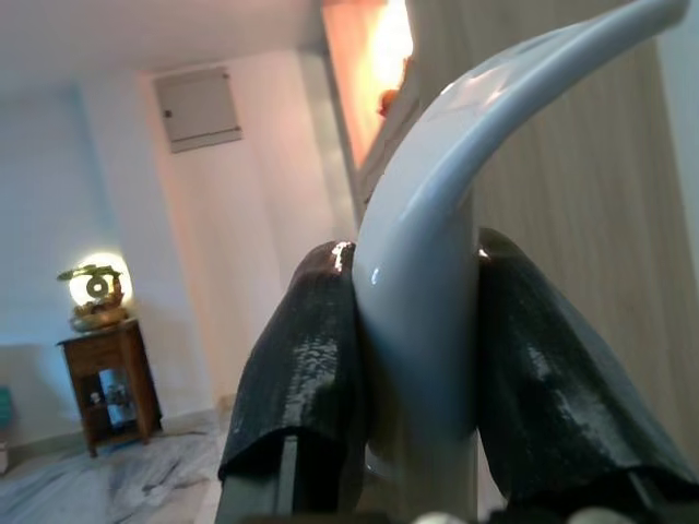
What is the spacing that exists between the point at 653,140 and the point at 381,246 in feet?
3.276

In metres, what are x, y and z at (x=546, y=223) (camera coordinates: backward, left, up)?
(-0.852, -0.376, 0.060)

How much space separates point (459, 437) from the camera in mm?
72

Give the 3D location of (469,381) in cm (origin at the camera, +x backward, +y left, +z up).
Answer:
(-6.9, -1.8, -2.0)

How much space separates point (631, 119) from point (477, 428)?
0.979 meters

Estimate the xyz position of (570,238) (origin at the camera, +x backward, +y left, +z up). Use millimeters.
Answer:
(-854, -424, 31)

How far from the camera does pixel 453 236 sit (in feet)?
0.201

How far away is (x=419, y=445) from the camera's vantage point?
72 millimetres

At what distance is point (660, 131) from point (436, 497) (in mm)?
1004

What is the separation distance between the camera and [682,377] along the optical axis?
889 mm

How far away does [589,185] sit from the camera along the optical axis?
0.852 m

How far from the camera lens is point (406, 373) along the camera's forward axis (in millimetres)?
67

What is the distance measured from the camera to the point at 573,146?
2.793 ft

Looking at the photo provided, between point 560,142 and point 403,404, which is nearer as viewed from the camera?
point 403,404

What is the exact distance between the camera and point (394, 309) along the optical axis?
64 mm

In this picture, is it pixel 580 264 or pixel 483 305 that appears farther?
pixel 580 264

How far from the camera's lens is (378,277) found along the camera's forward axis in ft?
0.210

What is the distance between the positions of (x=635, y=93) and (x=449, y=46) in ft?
1.211

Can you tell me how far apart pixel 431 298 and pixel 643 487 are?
0.047 m

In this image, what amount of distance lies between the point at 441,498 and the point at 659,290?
98.8cm
